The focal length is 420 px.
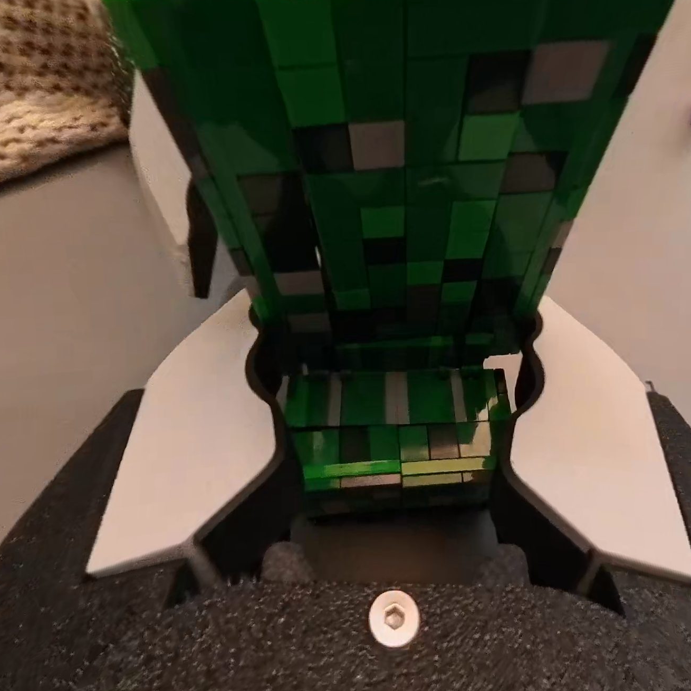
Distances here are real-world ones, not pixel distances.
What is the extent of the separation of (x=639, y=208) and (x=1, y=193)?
0.353m

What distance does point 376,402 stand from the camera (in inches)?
4.70

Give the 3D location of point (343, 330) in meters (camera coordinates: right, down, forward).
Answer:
(0.001, -0.004, 0.106)

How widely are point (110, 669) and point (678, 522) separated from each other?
0.075 meters

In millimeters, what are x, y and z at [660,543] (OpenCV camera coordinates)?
(46, 28, 57)

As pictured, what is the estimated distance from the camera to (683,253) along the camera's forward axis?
0.609 ft

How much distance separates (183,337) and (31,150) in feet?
0.503

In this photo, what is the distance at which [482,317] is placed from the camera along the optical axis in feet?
0.333

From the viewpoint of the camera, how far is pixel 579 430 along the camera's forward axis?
74 millimetres

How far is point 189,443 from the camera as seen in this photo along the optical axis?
8.1 centimetres

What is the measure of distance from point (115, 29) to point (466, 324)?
0.084 metres

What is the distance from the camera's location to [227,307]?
0.118 m

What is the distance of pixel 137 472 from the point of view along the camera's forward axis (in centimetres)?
7.7

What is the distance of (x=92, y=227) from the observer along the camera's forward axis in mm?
244

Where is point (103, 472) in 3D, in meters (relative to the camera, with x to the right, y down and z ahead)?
(-0.039, 0.020, 0.077)

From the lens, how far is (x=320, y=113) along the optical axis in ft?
0.185

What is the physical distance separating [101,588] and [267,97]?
0.068 metres
